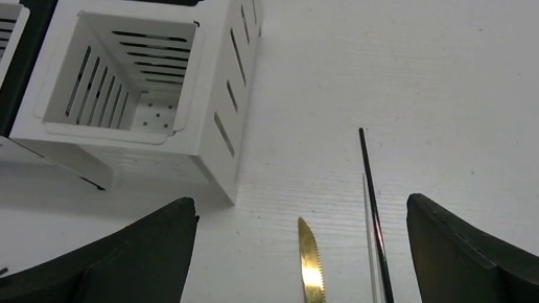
<question>If the image were cropped to keep only x < width / 2, would the black chopstick at column 378, row 232 be cut out?</question>
<answer>yes</answer>
<question>If the picture were flipped upside down, would the gold knife at column 313, row 299 be below the black chopstick at column 378, row 232?</question>
<answer>no</answer>
